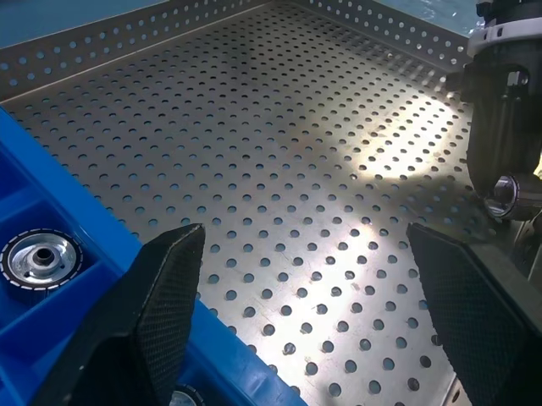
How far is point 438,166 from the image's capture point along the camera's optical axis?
282mm

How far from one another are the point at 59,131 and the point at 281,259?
21.4 centimetres

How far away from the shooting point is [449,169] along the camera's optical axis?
28.1 centimetres

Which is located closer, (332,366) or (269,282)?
(332,366)

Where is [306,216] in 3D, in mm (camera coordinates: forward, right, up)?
(236, 26, -8)

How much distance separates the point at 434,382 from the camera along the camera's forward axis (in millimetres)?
172

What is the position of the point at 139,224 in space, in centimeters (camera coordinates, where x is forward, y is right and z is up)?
(22.0, -8.8, -1.4)

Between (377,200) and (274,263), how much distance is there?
9.6 cm

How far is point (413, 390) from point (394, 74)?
322 mm

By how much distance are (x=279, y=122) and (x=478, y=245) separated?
0.796 feet

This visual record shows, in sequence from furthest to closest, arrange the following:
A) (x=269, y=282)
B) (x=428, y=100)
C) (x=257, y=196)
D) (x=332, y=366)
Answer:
1. (x=428, y=100)
2. (x=257, y=196)
3. (x=269, y=282)
4. (x=332, y=366)

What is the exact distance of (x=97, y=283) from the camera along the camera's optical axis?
0.160m

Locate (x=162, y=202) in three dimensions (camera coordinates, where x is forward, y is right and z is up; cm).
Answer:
(23.2, -7.6, 0.1)

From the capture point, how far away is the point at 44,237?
0.176 m

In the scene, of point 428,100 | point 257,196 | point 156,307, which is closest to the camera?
point 156,307

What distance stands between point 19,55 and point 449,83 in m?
0.377

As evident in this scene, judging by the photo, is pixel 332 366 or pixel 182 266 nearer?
pixel 182 266

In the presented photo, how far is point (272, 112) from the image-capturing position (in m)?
0.307

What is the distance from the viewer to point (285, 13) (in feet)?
1.458

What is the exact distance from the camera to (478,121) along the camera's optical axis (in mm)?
252

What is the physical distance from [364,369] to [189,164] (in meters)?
0.183

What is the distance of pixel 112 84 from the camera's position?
0.320 m

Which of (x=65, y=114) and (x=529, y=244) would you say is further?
(x=65, y=114)
